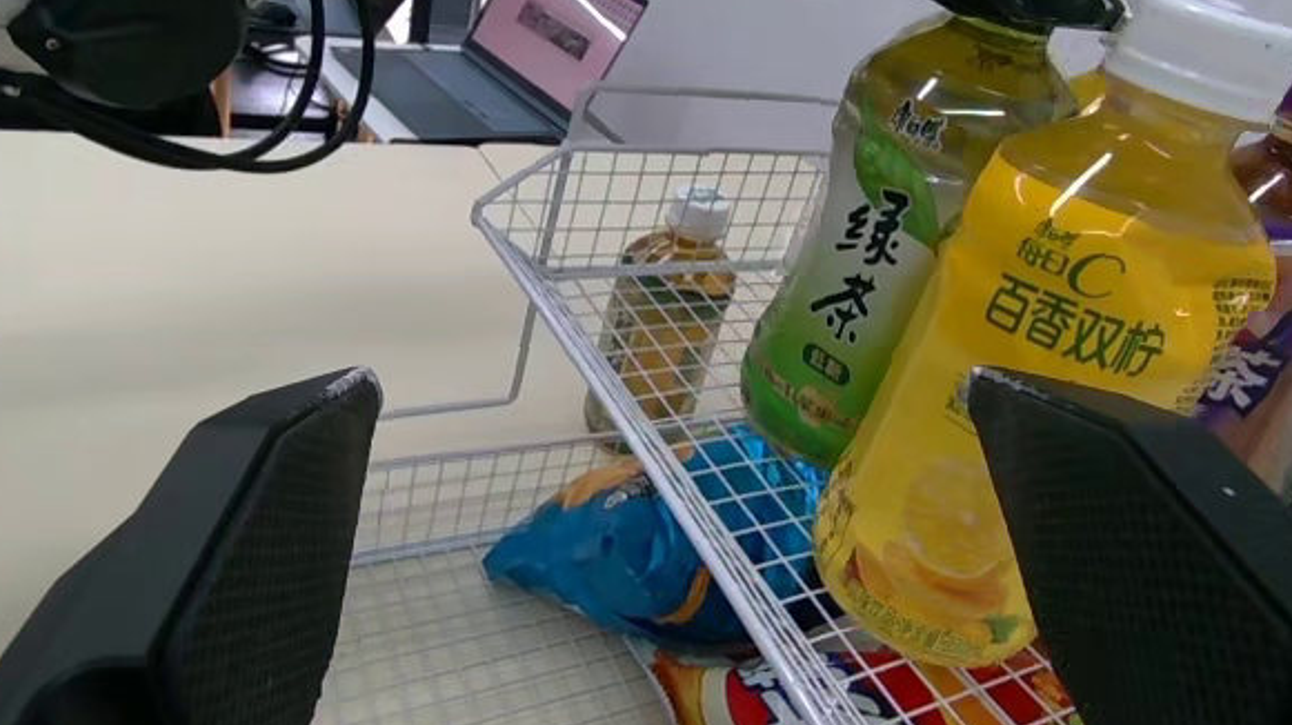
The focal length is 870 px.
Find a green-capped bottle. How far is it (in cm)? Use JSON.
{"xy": [955, 83], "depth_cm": 20.5}
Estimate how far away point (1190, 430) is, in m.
0.075
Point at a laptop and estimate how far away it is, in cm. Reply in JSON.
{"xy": [554, 23], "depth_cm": 122.4}
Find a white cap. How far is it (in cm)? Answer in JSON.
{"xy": [1188, 45], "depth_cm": 15.1}
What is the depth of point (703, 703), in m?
0.299
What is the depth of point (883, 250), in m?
0.227
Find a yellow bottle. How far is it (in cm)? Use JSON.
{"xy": [1108, 261], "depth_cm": 15.4}
